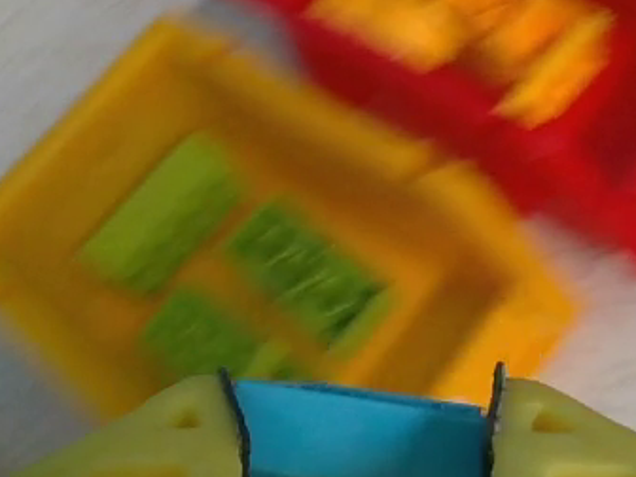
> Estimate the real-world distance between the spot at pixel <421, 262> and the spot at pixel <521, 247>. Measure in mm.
Around 60 millimeters.
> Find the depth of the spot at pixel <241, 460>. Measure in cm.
Around 7.3 centimeters.
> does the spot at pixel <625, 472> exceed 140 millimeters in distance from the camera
No.
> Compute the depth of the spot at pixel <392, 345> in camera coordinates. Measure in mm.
Around 280 millimeters.
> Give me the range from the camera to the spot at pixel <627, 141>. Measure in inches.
Around 11.3 inches.
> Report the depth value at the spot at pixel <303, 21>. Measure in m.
Around 0.255 meters.
